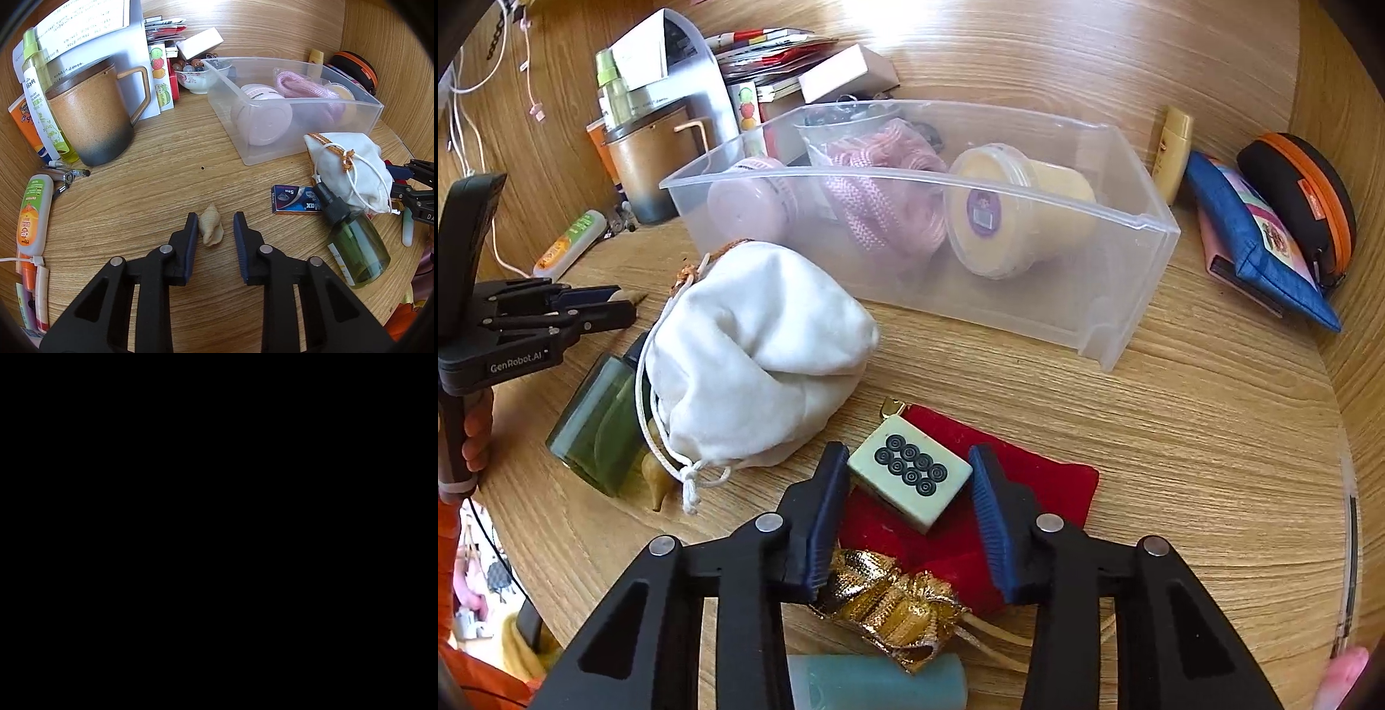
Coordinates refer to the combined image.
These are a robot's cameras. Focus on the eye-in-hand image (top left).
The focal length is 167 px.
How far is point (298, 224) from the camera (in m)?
0.125
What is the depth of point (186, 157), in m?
0.174
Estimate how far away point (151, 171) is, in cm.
16.2
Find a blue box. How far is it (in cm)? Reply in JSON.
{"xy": [293, 199], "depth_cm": 13.2}
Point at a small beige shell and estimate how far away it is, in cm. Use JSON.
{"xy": [212, 229], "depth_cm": 11.2}
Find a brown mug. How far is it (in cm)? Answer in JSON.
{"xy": [90, 119], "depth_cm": 12.2}
